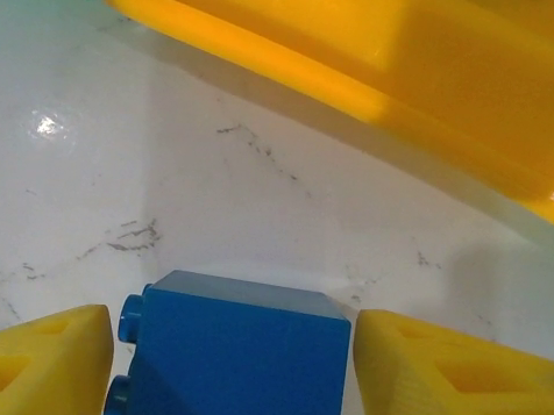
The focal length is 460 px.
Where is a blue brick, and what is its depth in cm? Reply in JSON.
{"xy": [235, 355], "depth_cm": 8.2}
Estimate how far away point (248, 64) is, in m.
0.09
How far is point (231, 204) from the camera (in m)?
0.12
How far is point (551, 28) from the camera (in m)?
0.12
